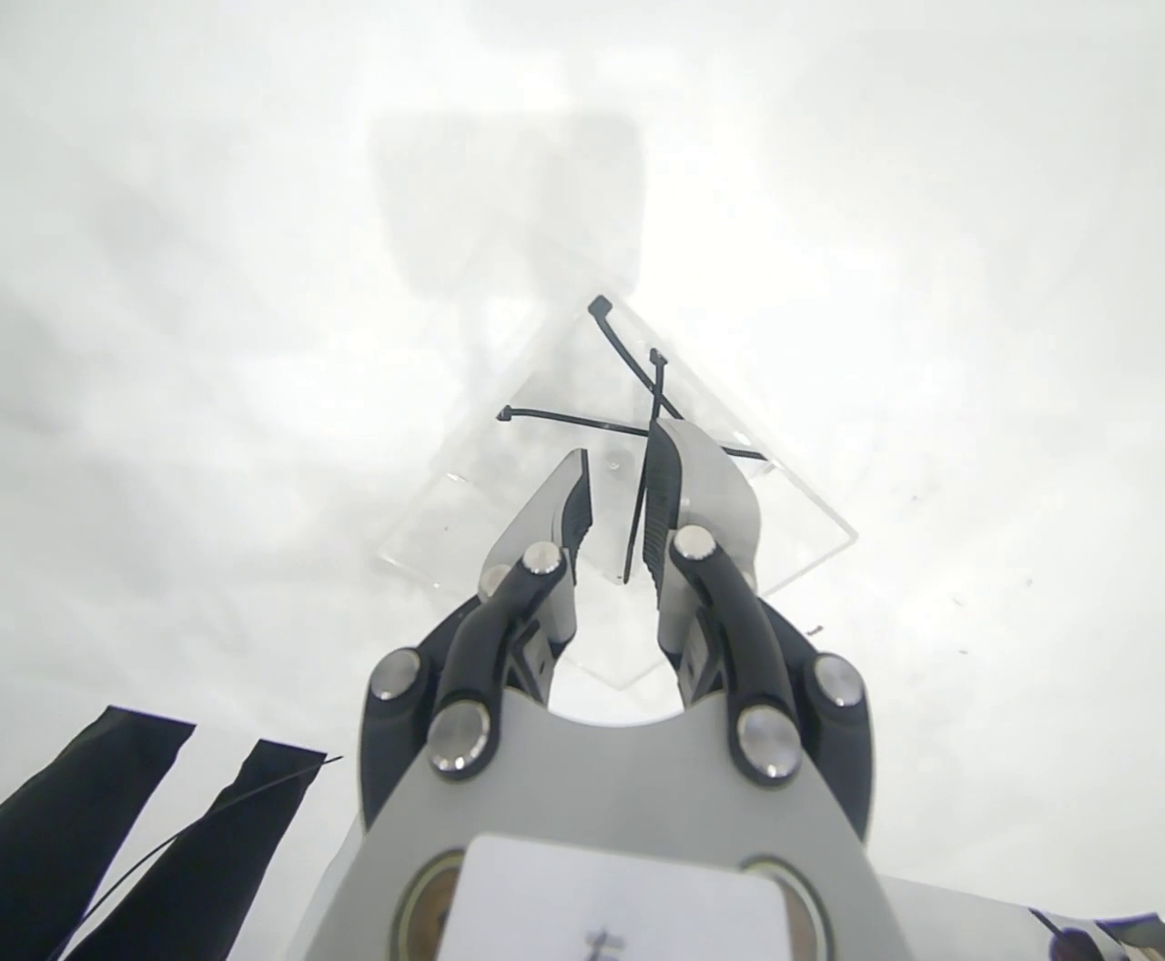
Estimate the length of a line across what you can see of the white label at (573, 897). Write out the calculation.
Physical size ~ 3.7 cm
Opposite edges: (454, 897), (782, 897)
Size in pixels = 782 - 454 = 328 px
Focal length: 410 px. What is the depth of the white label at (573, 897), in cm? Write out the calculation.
Depth = focal length * physical size / size in pixels = 410 * 3.7 / 328 = 4.6 cm
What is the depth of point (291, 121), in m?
0.099
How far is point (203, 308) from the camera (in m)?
0.119
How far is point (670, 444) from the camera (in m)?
0.104
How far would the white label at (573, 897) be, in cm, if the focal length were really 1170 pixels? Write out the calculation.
Depth = focal length * physical size / size in pixels = 1170 * 3.7 / 328 = 13.2 cm
